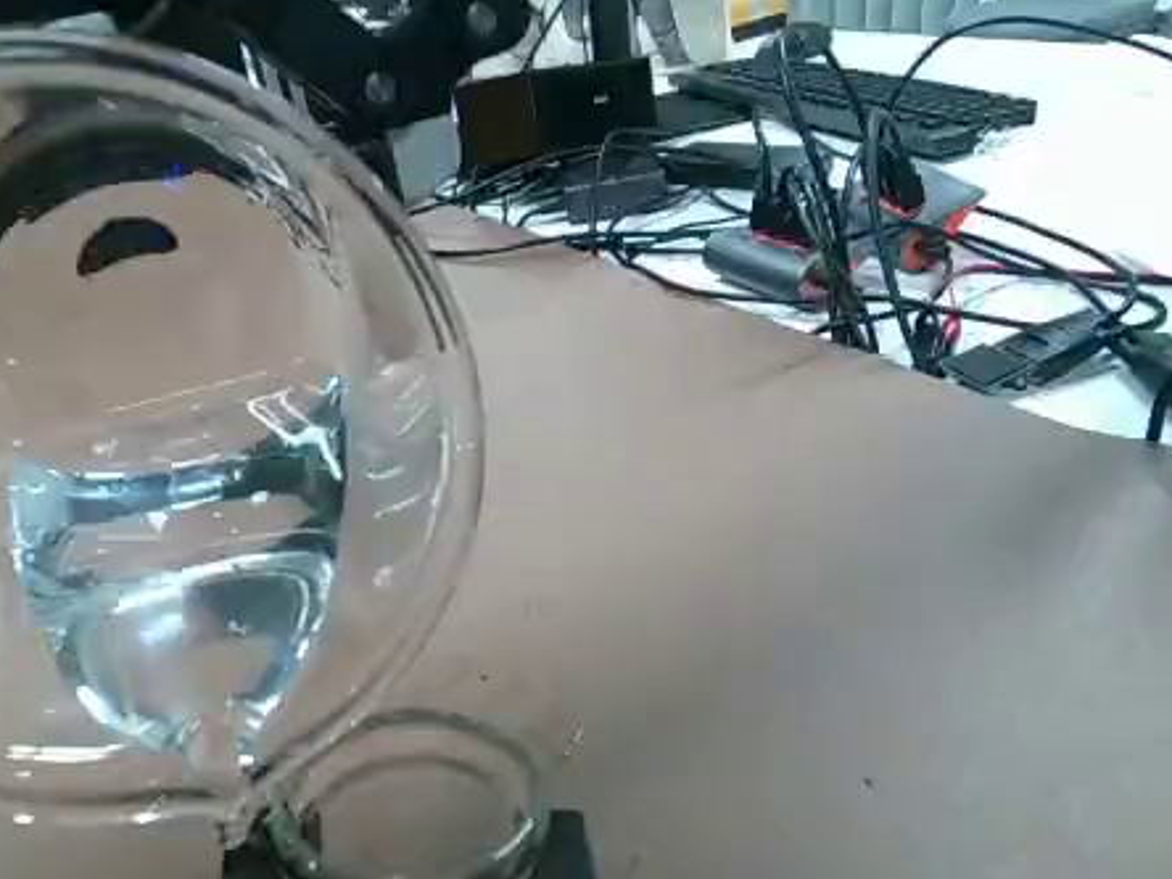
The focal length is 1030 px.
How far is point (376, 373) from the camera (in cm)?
17.1
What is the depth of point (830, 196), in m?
0.595
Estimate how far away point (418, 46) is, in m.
0.190
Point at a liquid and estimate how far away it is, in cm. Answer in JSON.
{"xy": [175, 582], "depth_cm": 16.7}
